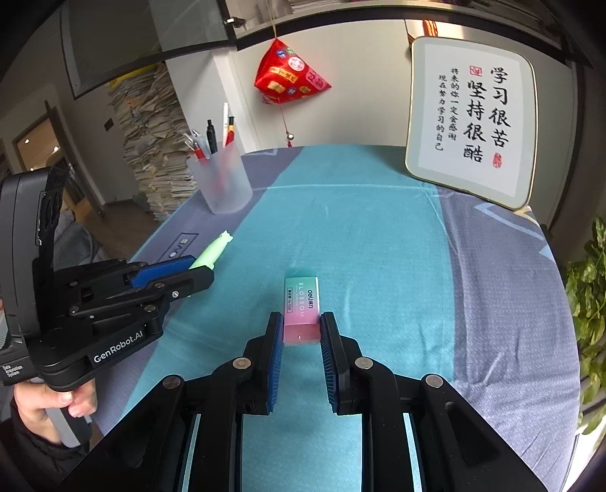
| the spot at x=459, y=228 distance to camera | 212 mm |
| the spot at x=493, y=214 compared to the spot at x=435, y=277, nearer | the spot at x=435, y=277 |
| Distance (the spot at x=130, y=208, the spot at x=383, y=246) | 2774 mm |
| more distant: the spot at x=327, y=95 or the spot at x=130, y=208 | the spot at x=130, y=208 |
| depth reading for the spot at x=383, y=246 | 219 mm |
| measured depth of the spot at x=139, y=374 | 166 mm |
